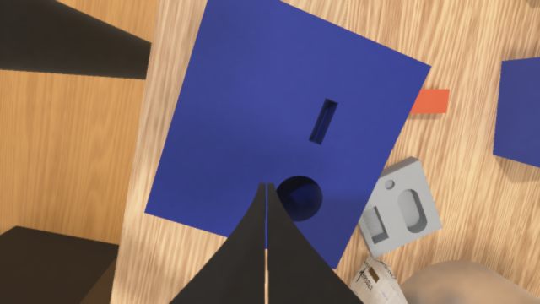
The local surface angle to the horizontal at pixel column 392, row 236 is 1 degree.
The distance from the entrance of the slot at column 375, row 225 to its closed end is 11 millimeters.
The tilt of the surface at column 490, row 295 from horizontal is 83 degrees.
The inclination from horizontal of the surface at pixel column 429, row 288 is 83 degrees.
